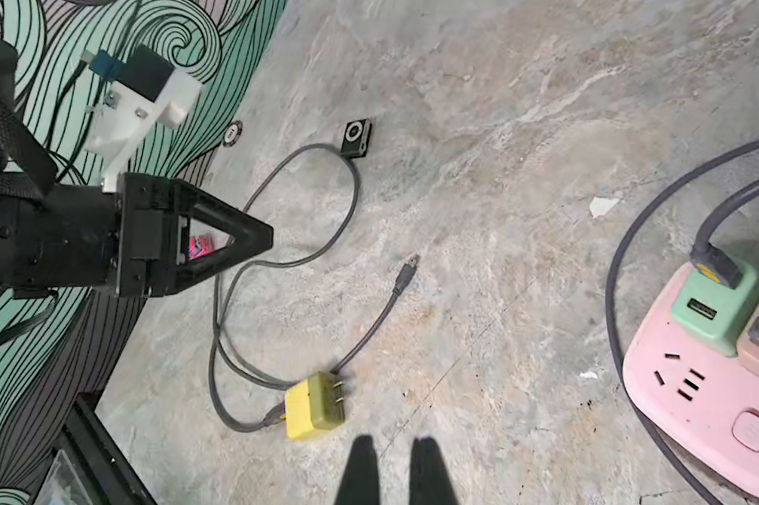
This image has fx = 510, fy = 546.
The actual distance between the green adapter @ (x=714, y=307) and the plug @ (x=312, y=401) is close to 12.0 inches.
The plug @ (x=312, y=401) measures 2.0 inches across.
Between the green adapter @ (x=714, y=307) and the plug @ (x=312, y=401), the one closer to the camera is the green adapter.
